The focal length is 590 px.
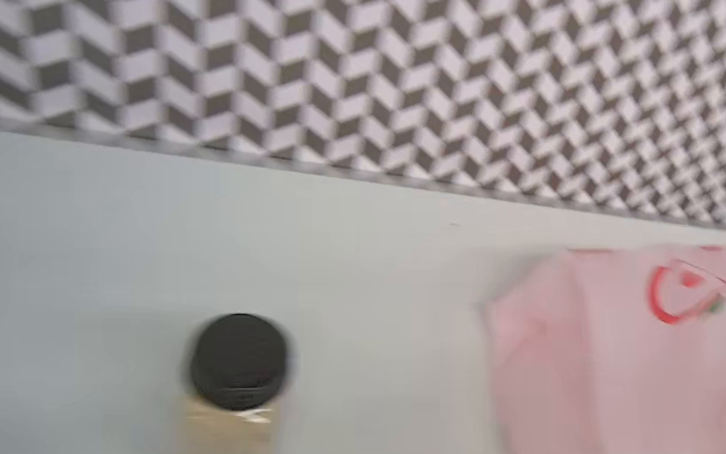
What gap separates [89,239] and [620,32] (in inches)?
17.83

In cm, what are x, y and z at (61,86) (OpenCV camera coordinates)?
(-19.5, -8.8, 53.6)

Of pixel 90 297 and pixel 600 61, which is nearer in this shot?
pixel 90 297

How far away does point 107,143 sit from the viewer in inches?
22.27

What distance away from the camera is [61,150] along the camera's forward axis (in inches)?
21.56

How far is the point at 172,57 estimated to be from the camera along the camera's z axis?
1.728 feet

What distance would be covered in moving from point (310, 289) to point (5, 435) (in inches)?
7.07

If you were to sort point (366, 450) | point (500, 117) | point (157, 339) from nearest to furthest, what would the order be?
1. point (366, 450)
2. point (157, 339)
3. point (500, 117)

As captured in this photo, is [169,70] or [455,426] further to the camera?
[169,70]

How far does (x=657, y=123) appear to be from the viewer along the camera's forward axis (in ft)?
1.976

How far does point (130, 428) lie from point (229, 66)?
0.265 metres

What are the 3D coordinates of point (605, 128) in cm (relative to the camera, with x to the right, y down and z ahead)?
(25.6, -10.2, 60.0)

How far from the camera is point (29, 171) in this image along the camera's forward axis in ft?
1.722

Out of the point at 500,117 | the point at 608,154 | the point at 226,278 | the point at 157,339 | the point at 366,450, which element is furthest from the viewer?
the point at 608,154

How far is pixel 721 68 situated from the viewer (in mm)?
563

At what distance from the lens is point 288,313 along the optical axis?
1.509 feet

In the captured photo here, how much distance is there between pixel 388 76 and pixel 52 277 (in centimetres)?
27.1

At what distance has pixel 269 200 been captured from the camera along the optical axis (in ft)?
1.768

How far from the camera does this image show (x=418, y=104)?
56.8 cm

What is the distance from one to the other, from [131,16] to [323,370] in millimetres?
266

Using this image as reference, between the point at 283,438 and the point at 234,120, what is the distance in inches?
10.49

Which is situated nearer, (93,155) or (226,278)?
(226,278)

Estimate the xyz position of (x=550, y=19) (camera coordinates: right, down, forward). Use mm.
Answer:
(168, -175, 524)
